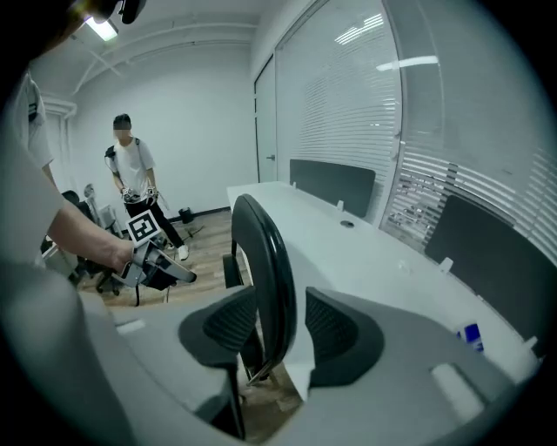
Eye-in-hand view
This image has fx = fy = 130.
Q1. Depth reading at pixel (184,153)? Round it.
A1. 1.8 metres.

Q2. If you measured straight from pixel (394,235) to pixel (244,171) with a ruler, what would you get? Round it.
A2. 2.5 metres.

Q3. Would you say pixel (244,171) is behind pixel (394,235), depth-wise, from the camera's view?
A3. Yes.

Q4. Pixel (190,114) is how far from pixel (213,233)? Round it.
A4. 2.1 metres.

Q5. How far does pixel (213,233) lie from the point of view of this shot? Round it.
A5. 1.9 metres.

